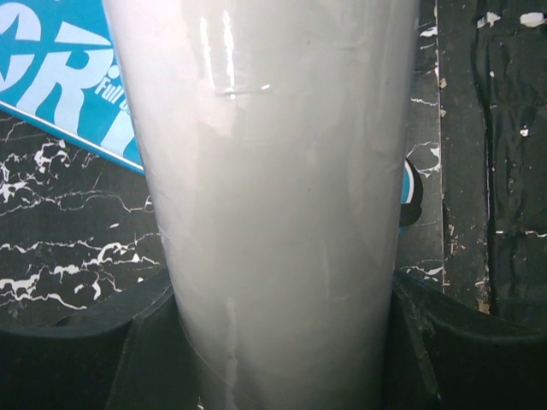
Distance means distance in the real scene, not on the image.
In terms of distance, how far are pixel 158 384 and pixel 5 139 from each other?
42.8 centimetres

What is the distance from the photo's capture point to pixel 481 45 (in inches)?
11.34

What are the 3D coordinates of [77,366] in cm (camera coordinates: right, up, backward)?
(-4.2, -3.5, -8.2)

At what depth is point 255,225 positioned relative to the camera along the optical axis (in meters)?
0.068

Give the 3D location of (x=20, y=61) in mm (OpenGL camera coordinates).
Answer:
(-264, 150, -400)

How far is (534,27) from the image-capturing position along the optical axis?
0.276 metres

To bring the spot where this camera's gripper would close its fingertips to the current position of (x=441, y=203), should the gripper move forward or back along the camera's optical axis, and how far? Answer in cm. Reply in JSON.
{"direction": "forward", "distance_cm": 13.0}

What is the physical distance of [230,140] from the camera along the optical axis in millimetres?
64

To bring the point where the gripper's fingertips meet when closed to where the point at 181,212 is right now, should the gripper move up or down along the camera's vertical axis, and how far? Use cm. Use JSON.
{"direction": "up", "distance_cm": 1.8}

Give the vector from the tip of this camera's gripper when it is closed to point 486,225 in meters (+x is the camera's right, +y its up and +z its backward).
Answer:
(0.156, 0.004, -0.123)

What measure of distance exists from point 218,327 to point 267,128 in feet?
0.147

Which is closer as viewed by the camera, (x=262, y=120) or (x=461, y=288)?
(x=262, y=120)

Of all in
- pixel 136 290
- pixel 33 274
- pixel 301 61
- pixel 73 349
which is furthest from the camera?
pixel 33 274

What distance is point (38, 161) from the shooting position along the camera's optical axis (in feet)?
1.288

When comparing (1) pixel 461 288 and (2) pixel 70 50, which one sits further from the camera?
(2) pixel 70 50

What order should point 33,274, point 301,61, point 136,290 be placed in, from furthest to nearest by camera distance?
point 33,274, point 136,290, point 301,61

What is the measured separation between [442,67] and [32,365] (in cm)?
31.9

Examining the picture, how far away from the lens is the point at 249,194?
0.218ft

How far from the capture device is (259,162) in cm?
6.5

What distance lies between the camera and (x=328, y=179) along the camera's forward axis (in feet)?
0.221

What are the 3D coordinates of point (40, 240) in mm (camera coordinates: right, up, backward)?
(-231, -36, -379)

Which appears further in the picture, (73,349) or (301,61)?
(73,349)

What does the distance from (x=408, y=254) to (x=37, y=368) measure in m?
0.255

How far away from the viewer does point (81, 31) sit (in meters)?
0.386

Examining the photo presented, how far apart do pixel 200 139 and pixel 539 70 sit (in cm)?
31.3

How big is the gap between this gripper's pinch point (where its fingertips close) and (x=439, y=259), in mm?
173
